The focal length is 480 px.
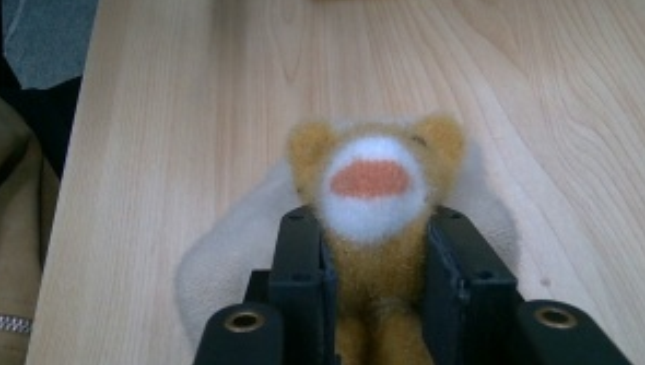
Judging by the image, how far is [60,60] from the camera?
1170mm

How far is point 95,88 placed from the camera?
0.921 feet

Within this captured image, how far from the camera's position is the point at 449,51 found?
280 mm

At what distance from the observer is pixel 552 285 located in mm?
208

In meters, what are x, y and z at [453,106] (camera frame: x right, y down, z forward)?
(0.071, -0.041, 0.260)

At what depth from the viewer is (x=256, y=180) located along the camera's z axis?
0.24m

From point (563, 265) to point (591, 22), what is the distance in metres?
0.16

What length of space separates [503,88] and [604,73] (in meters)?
0.06

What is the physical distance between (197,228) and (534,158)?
6.78 inches

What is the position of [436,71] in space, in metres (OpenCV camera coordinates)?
(0.065, -0.063, 0.273)

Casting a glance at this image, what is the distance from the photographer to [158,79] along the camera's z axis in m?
0.28

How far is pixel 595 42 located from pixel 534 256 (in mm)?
146

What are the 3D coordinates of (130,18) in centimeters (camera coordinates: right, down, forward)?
(-12.3, -10.4, 30.9)

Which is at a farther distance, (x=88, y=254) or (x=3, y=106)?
(x=3, y=106)

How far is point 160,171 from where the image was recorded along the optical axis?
248mm

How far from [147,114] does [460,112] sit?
17.2 centimetres

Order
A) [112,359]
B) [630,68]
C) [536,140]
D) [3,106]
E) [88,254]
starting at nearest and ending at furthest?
[112,359] < [88,254] < [536,140] < [630,68] < [3,106]

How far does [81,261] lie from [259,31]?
0.545 feet

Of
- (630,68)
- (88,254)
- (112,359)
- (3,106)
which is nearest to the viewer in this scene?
(112,359)

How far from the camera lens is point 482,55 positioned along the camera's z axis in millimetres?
277

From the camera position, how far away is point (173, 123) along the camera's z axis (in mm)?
264

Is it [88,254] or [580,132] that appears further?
[580,132]

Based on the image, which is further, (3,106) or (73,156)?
(3,106)
